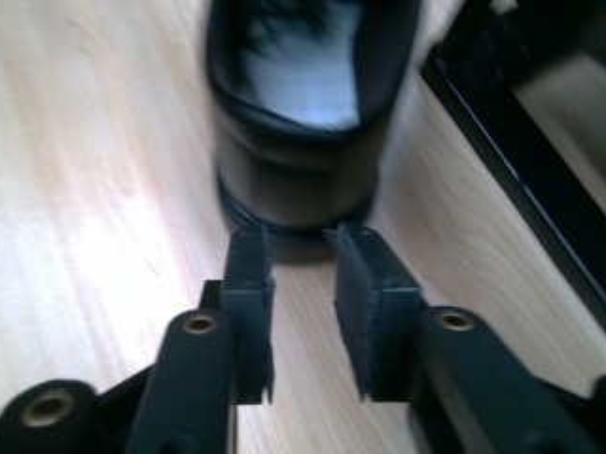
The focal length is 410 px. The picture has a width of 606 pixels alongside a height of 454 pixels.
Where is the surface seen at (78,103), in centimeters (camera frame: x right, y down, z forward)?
(-13.2, -7.3, 23.1)

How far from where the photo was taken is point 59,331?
195 millimetres

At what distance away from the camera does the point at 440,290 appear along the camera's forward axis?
21.0 cm

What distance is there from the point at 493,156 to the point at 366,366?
18.3 centimetres

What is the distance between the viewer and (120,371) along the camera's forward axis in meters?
0.192

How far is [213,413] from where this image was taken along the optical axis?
5.1cm

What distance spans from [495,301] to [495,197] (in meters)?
0.055

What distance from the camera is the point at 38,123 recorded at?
0.226m

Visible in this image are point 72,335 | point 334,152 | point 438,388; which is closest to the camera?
point 438,388

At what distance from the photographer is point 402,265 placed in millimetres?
81

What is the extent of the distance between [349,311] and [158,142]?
0.179 m

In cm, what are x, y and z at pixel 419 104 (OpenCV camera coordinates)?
(6.5, -6.9, 23.9)

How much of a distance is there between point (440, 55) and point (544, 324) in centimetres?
15.0

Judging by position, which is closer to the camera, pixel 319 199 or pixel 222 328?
pixel 222 328

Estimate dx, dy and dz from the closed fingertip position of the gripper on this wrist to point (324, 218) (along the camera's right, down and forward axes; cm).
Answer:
(1.0, -1.0, 6.5)

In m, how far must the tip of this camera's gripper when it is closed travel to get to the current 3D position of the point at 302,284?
0.098

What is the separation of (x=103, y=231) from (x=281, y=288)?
99mm

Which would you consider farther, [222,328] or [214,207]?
[214,207]

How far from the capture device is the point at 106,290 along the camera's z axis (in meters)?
0.202

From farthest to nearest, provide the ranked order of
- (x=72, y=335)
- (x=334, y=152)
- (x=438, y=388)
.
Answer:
(x=72, y=335)
(x=334, y=152)
(x=438, y=388)

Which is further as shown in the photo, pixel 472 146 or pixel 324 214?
pixel 472 146

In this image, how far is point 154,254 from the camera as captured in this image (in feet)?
0.684

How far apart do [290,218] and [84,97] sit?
0.155m

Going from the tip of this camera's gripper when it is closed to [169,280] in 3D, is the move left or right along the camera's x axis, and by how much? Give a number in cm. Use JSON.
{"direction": "left", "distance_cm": 6.7}

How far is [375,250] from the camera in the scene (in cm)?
8.8

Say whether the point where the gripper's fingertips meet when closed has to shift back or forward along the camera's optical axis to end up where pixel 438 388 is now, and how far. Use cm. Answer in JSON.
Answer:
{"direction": "back", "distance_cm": 4.9}

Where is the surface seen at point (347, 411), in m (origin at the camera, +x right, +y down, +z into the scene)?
(0.020, 0.085, 0.192)
